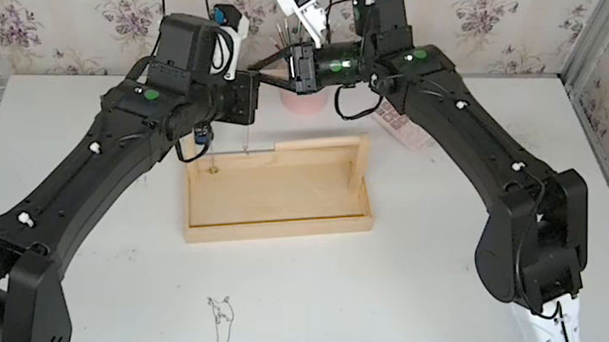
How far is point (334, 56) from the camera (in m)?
0.81
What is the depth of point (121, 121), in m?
0.61
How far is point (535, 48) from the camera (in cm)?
124.1
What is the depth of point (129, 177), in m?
0.59
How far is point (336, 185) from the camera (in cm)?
106.7
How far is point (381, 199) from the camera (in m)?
1.07
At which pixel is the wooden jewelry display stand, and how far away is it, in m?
(321, 189), 1.063 m
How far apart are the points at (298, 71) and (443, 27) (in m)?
0.51
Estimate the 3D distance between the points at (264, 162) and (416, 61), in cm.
41.0
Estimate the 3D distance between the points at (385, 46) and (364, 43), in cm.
2.5
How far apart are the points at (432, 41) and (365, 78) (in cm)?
52.3
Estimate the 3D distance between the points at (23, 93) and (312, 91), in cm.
67.7
